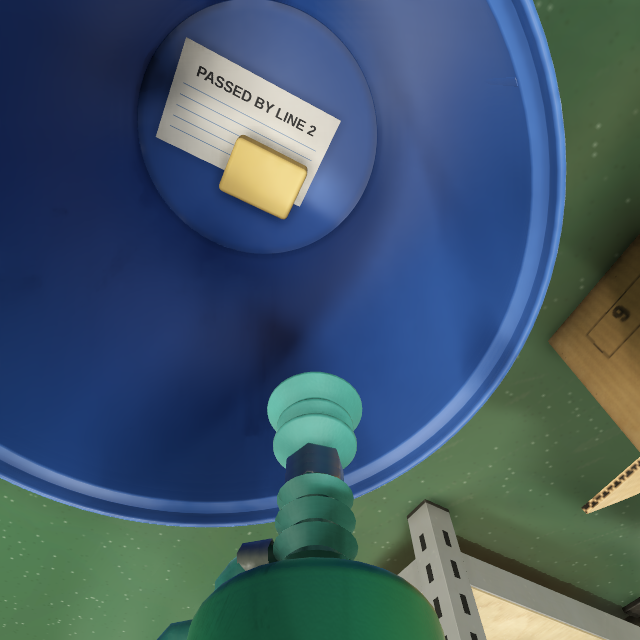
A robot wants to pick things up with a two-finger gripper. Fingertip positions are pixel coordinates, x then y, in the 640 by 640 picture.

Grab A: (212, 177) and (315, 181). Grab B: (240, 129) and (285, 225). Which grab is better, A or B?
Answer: A

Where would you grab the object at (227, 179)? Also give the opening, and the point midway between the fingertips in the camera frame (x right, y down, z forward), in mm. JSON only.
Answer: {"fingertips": [[220, 202], [311, 146]], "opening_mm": 89, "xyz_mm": [-46, -119, 384]}

